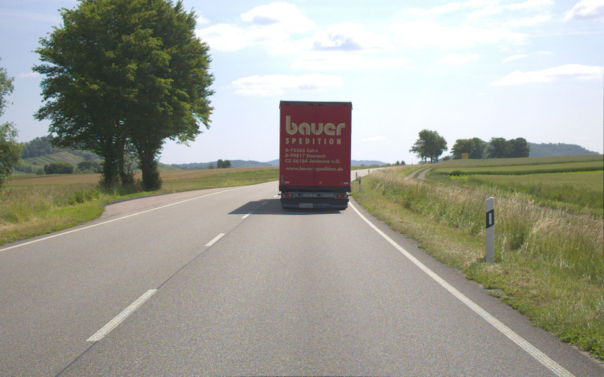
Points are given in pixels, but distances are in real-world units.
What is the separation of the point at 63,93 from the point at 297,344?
194 feet

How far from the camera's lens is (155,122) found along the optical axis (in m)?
66.9

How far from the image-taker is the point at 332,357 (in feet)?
29.2

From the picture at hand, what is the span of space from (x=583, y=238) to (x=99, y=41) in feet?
167

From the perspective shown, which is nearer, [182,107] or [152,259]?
[152,259]

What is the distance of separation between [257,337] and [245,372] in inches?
67.3

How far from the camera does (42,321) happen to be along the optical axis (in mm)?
10972

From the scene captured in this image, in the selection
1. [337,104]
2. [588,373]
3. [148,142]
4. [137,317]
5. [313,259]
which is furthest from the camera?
[148,142]

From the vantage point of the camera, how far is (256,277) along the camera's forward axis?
50.3 feet

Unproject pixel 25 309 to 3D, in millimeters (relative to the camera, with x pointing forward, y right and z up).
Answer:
(11787, -3006, -1358)

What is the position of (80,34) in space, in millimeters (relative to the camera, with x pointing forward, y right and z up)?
(66309, -13518, 9183)

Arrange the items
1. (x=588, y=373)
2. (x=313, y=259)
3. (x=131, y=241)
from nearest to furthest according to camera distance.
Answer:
(x=588, y=373) < (x=313, y=259) < (x=131, y=241)

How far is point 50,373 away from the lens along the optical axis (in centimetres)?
806

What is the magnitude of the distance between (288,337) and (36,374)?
2576mm

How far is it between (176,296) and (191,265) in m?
4.09

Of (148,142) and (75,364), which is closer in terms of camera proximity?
(75,364)

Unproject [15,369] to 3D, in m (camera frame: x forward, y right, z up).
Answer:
(8.19, -2.16, -1.40)

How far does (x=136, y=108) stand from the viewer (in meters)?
68.3

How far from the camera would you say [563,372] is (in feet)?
27.3

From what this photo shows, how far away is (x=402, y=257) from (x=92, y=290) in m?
7.26

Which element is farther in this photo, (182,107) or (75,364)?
(182,107)

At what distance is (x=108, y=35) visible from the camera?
6482 cm

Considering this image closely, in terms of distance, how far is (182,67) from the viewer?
2671 inches
